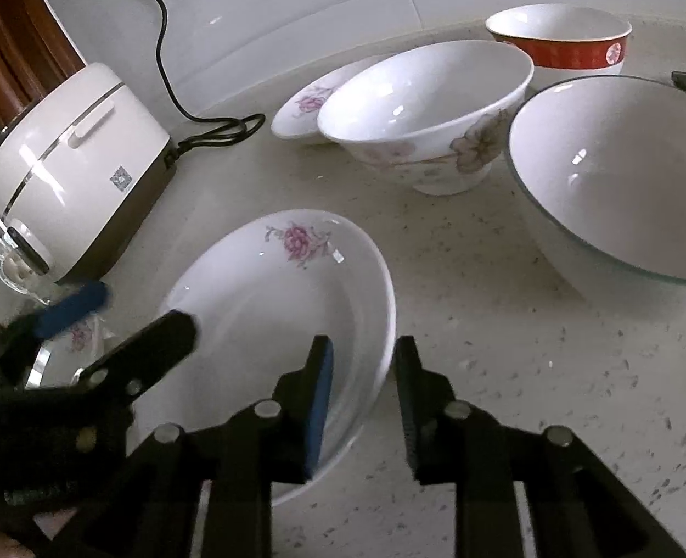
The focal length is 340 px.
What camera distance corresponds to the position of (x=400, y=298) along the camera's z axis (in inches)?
6.43

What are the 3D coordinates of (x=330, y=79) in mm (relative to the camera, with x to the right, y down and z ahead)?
(-17, -215, 322)

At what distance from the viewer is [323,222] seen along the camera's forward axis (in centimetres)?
18.0

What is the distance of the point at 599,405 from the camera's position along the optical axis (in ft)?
0.31

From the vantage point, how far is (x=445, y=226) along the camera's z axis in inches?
6.90

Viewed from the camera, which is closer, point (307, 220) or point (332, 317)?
point (332, 317)

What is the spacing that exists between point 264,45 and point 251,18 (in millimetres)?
41

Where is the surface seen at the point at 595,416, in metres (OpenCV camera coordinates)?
(0.092, 0.053, 0.093)

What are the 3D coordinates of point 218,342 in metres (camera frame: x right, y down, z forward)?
(-0.070, 0.036, 0.179)

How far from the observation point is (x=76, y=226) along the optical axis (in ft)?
0.96

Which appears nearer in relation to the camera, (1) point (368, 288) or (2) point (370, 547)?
(2) point (370, 547)

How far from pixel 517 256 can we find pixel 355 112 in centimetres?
12.6

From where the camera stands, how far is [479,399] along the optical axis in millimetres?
119

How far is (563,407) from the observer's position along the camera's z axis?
101 millimetres

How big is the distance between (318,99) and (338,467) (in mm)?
332

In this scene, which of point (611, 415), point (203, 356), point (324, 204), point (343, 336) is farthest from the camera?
point (324, 204)

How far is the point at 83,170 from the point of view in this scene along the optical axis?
0.941ft

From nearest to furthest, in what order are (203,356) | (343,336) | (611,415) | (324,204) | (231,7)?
(611,415), (343,336), (203,356), (324,204), (231,7)

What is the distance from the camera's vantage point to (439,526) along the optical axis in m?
0.10

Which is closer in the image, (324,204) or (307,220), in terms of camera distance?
(307,220)

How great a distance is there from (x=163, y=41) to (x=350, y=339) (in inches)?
19.07

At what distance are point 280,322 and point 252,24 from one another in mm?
360

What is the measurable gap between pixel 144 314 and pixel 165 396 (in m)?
0.13
